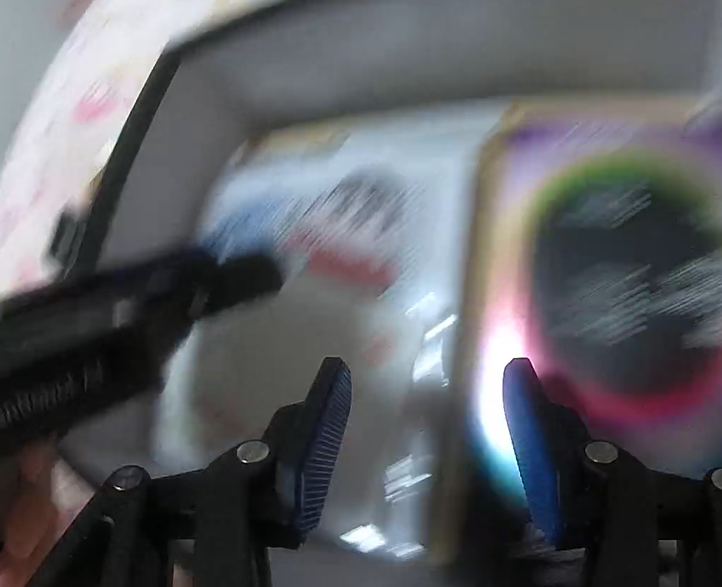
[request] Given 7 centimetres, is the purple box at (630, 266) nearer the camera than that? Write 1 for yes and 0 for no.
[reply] 0
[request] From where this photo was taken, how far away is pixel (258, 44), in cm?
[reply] 19.2 centimetres
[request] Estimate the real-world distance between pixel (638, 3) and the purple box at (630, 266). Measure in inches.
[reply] 4.0 inches
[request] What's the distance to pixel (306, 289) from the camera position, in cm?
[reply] 18.2 centimetres
